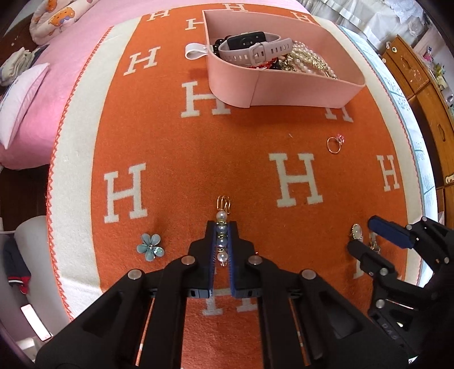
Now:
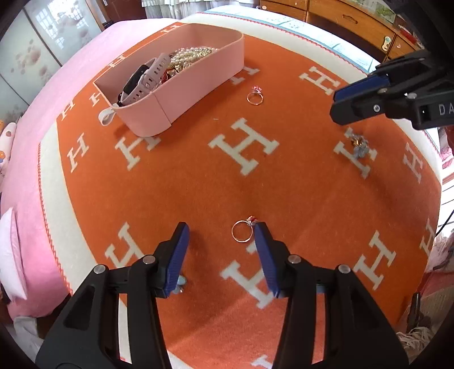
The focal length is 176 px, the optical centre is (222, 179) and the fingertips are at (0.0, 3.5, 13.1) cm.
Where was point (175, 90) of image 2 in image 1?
[278, 83]
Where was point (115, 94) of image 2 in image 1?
[215, 36]
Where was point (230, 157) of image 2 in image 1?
[278, 181]
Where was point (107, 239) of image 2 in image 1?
[116, 164]
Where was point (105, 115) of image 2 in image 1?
[195, 49]
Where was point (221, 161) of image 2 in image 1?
[269, 178]
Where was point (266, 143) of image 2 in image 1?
[313, 192]
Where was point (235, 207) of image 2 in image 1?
[249, 226]
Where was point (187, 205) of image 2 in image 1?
[212, 194]
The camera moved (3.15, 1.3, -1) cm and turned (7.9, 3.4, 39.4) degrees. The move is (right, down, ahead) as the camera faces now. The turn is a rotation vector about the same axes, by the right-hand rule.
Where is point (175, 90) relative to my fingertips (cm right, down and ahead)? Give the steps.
Match in image 1: (278, 83)
Lens distortion: too large to triangulate
Depth ≈ 16.0 cm
Right of the camera ≈ -4.9 cm
Down from the camera ≈ -9.1 cm
From the fingertips = (right, down, depth) - fingertips = (-4.9, -9.1, 16.0) - (0.0, 3.5, 13.1) = (-4.9, -12.6, 2.9) cm
Between the fingers? no
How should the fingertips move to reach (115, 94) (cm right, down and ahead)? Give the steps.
Match in image 1: (215, 36)
Lens distortion: too large to triangulate
Depth ≈ 21.9 cm
Right of the camera ≈ -17.3 cm
Down from the camera ≈ -13.6 cm
From the fingertips = (right, down, depth) - fingertips = (-17.3, -13.6, 21.9) - (0.0, 3.5, 13.1) = (-17.3, -17.1, 8.8) cm
Between the fingers? no
